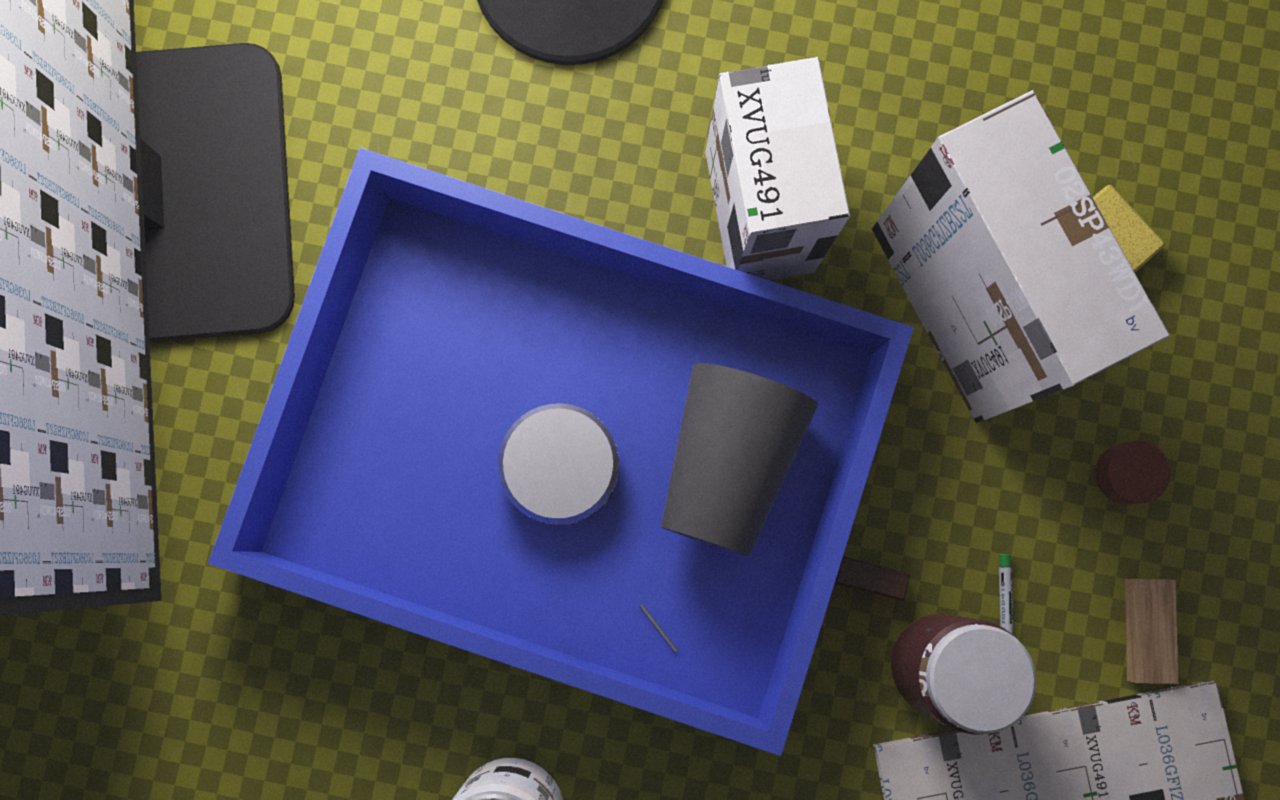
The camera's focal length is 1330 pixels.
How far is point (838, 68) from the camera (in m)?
1.01
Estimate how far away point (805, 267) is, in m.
0.96
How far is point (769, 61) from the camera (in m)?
1.01
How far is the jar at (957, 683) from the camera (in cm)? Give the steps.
Real span ≈ 7.0 cm
Opposite edges: (939, 721), (988, 622)
Span in pixels = √((988 − 939)² + (721 − 622)²) = 110 px
Distance from the camera = focal length × real span ÷ span in pixels = 1330 × 7.0 ÷ 110 = 84.6 cm
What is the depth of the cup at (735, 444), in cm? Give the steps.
Real span ≈ 11.6 cm
Opposite edges: (703, 542), (758, 376)
Span in pixels = √((758 − 703)² + (542 − 376)²) = 175 px
Distance from the camera = focal length × real span ÷ span in pixels = 1330 × 11.6 ÷ 175 = 88.2 cm
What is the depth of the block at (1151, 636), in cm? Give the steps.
Real span ≈ 7.2 cm
Opposite edges: (1150, 579), (1152, 682)
Span in pixels = √((1152 − 1150)² + (682 − 579)²) = 103 px
Distance from the camera = focal length × real span ÷ span in pixels = 1330 × 7.2 ÷ 103 = 93.0 cm
